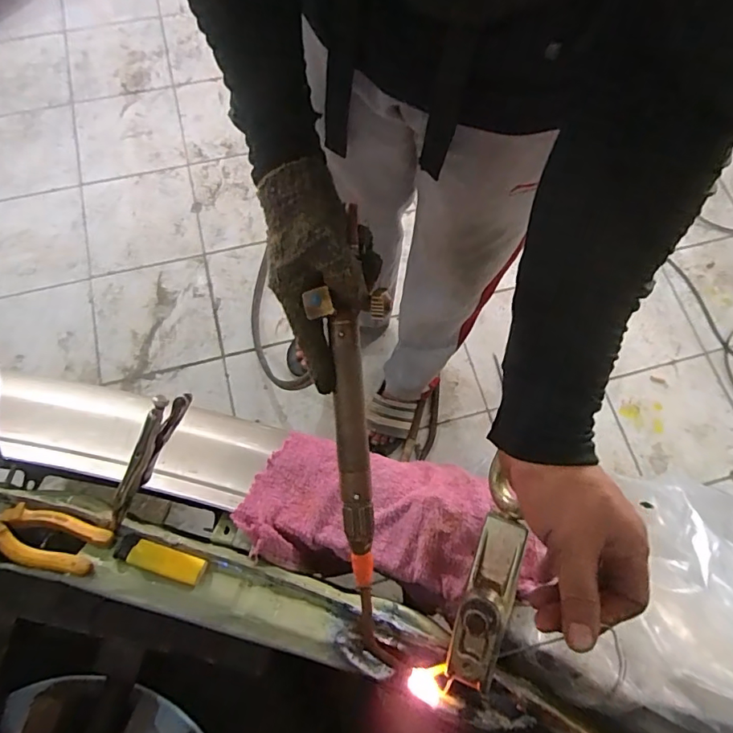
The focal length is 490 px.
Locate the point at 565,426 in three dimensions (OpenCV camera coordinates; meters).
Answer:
(0.132, 0.040, 0.324)

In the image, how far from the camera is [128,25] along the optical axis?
67.72 inches

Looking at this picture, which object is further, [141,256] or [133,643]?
[141,256]

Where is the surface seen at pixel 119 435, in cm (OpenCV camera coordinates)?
(-27.0, 7.5, 53.3)

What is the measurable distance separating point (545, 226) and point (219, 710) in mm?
584

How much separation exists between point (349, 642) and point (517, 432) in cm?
25.0

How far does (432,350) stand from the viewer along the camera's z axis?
1045 millimetres

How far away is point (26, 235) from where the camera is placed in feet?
4.679

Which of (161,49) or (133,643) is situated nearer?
(133,643)

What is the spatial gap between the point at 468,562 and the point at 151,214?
1357 mm

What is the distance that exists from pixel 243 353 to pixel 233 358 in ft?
0.100

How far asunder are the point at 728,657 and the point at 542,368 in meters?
0.311

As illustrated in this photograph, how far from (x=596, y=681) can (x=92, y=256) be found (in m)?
1.506

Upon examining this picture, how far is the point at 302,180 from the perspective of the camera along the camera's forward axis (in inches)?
14.84

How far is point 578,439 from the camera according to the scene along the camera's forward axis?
1.052 ft

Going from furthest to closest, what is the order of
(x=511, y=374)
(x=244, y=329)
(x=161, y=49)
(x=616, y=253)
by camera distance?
1. (x=161, y=49)
2. (x=244, y=329)
3. (x=511, y=374)
4. (x=616, y=253)

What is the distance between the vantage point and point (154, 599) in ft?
1.439

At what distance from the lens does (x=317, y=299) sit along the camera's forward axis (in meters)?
0.380

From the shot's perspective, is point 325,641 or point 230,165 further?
point 230,165

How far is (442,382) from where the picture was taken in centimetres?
125.8

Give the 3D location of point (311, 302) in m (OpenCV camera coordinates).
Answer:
(-0.043, -0.050, 0.381)

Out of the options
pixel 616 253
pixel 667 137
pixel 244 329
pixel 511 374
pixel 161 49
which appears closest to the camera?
pixel 667 137

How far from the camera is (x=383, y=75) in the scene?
19.84 inches
